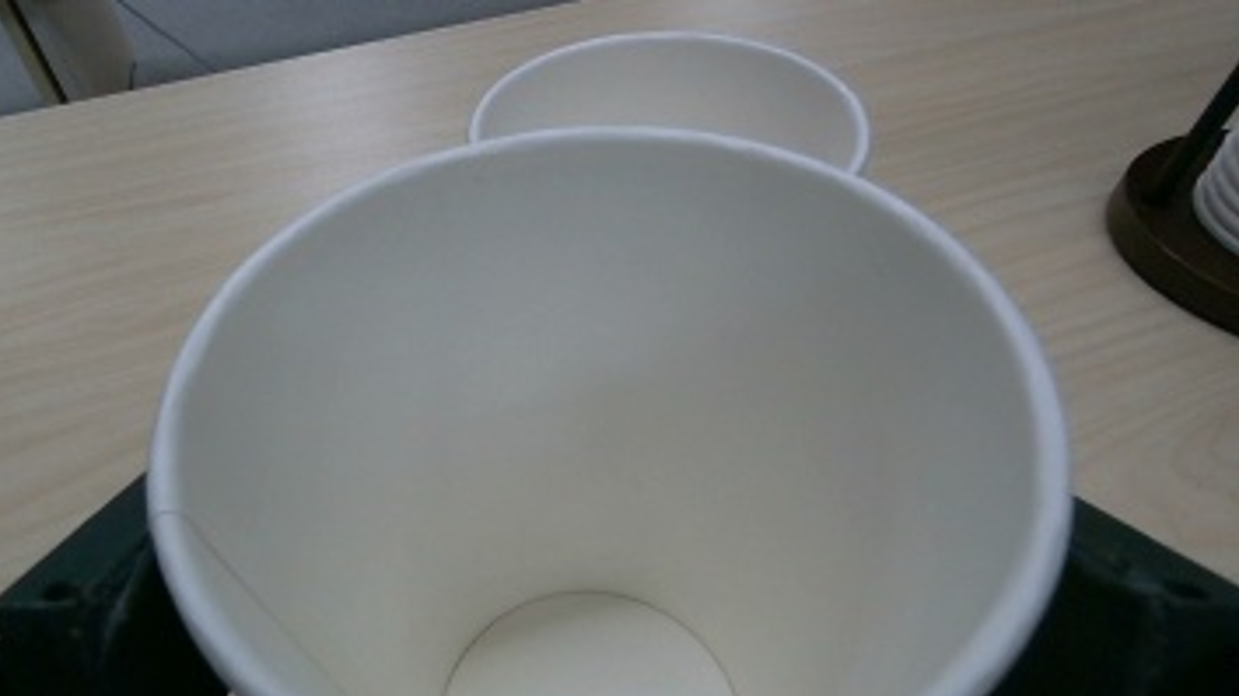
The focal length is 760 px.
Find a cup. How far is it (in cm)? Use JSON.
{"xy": [610, 456], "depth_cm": 12.9}
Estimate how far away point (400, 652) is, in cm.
12.3
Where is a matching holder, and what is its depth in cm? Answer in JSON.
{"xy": [1167, 225], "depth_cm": 23.5}
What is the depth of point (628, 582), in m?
0.157
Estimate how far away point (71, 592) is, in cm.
6.3
